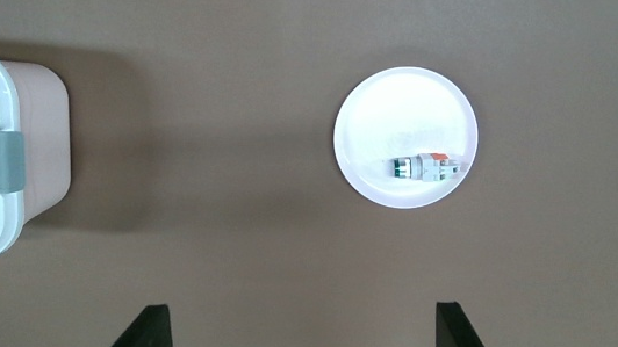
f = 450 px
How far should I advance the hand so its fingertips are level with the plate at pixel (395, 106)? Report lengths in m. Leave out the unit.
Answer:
0.426
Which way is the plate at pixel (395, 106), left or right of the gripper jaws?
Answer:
right
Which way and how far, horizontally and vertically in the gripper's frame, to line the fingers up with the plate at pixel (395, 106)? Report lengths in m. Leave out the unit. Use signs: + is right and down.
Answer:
[0.094, -0.065]
